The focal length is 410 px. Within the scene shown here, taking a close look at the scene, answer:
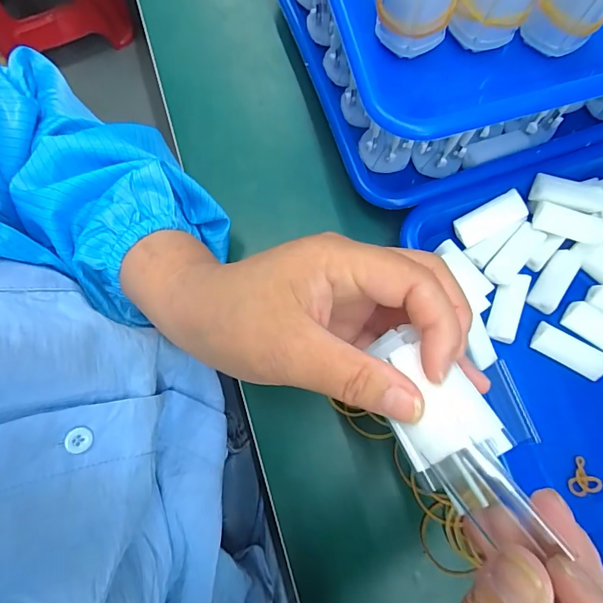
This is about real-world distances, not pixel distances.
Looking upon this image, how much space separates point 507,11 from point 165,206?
0.210m

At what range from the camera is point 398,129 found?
0.210m

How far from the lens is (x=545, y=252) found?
28.1 centimetres

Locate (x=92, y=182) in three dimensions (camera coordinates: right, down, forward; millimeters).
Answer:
(-115, -66, 227)

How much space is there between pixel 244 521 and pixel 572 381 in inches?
10.75

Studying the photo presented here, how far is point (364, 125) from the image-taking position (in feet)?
1.029

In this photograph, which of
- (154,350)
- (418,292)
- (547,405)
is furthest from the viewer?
(547,405)

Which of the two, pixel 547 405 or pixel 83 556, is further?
pixel 547 405

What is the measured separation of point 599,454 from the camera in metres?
0.258

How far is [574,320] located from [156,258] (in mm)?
268

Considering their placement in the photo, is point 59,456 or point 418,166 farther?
point 418,166

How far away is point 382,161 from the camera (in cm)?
30.5

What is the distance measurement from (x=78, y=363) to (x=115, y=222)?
0.250ft

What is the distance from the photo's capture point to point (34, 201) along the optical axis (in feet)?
0.710

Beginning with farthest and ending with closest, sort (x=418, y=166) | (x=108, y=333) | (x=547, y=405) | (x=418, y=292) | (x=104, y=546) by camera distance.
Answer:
(x=418, y=166) > (x=547, y=405) > (x=108, y=333) > (x=104, y=546) > (x=418, y=292)

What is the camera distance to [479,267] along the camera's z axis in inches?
11.19

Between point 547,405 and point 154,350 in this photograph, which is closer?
point 154,350

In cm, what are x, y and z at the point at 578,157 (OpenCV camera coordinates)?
(19.2, -9.9, 28.4)

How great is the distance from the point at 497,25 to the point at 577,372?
8.45 inches

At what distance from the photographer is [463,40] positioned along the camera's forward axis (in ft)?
0.774

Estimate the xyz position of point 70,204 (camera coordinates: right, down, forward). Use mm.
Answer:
(-126, -53, 224)

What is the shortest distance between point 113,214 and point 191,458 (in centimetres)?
15.8

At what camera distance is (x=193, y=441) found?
272 mm
